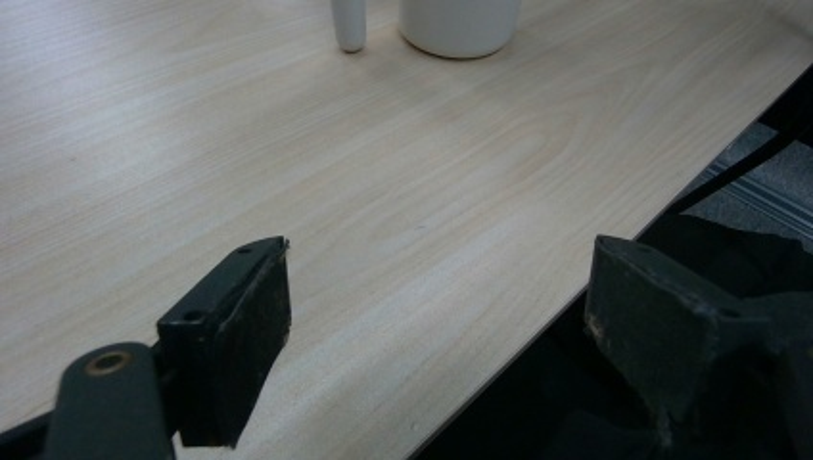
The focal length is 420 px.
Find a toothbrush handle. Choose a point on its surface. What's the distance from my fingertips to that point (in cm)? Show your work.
Where the fingertips would meet: at (442, 257), depth ≈ 11.4 cm
Toothbrush handle: at (351, 23), depth ≈ 22.5 cm
Forward = object depth - fingertip depth = 22.5 - 11.4 = 11.1 cm
Right of the fingertips ≈ -3.9 cm
Down from the fingertips ≈ -12.0 cm
Distance = √(forward² + right² + down²) = √(11.1² + (-3.9)² + (-12.0)²) = 16.8 cm
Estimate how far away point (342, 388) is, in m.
0.13
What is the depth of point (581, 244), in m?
0.17
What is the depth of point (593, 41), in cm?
25.9
